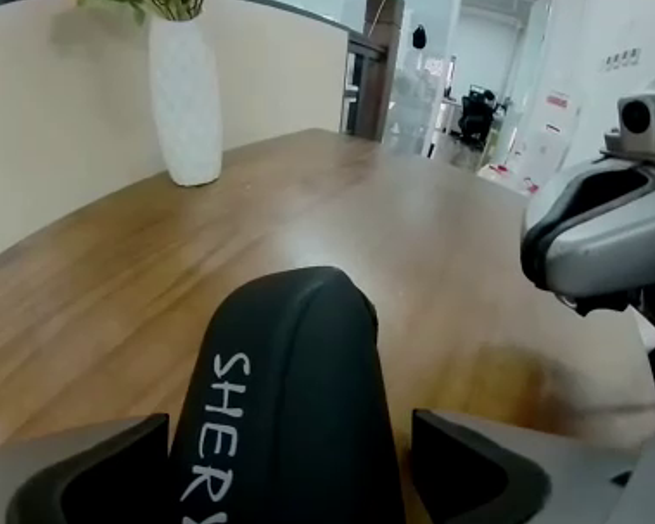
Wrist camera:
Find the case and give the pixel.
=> (286,434)
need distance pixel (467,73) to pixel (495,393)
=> 454.8 cm
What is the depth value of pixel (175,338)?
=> 12.8 cm
